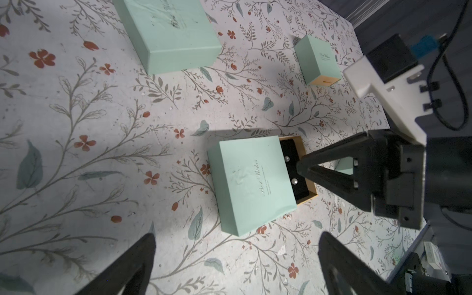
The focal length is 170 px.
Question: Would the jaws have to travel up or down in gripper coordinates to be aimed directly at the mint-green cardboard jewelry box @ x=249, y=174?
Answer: Down.

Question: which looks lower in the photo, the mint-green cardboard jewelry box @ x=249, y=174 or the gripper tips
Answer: The gripper tips.

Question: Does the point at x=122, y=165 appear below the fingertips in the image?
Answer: No.

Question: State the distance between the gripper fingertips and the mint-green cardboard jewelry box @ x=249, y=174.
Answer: 9.3 centimetres.

